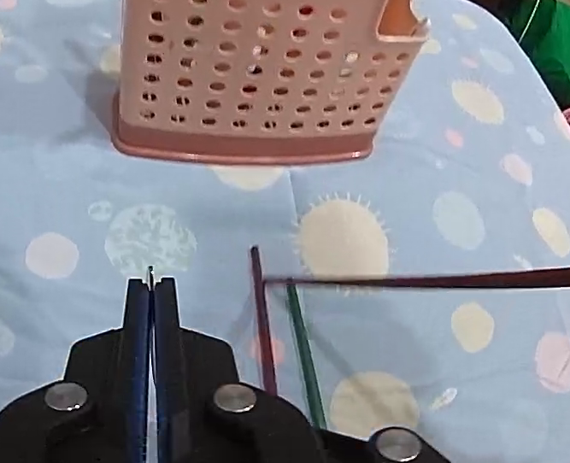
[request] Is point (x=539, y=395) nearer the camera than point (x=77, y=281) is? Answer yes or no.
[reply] no
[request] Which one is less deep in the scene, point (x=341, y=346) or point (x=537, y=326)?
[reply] point (x=341, y=346)
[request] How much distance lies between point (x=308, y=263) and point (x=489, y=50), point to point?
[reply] 39.0 cm
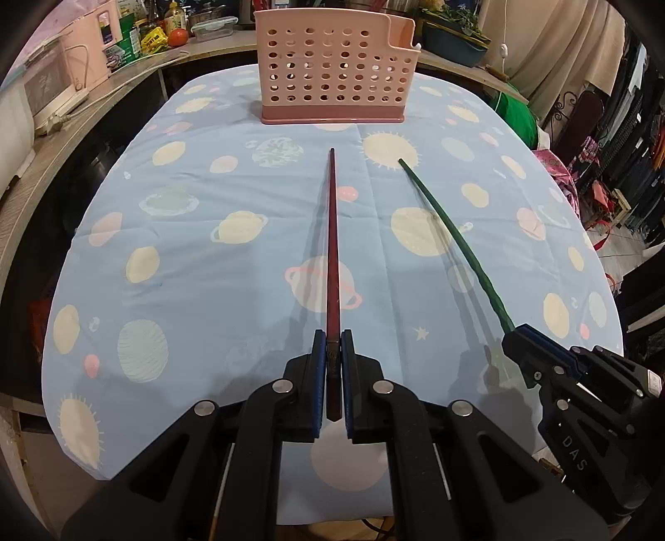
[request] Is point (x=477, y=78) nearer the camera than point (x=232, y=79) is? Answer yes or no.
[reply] no
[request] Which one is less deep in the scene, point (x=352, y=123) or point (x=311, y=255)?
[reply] point (x=311, y=255)
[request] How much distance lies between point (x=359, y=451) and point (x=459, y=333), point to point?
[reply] 10.3 cm
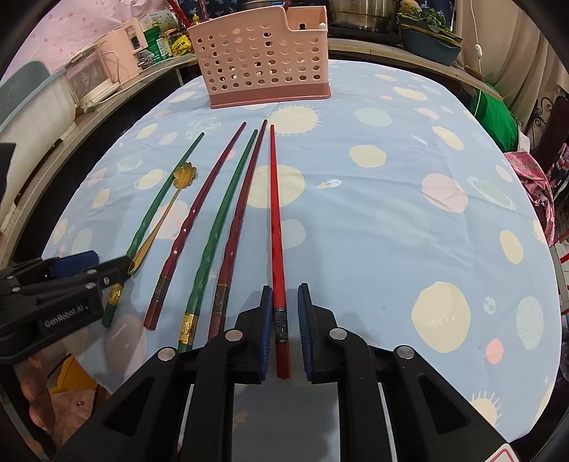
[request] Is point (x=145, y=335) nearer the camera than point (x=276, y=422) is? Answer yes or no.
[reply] no
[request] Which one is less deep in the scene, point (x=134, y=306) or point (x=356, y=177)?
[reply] point (x=134, y=306)
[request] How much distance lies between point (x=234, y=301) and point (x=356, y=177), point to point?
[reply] 13.4 cm
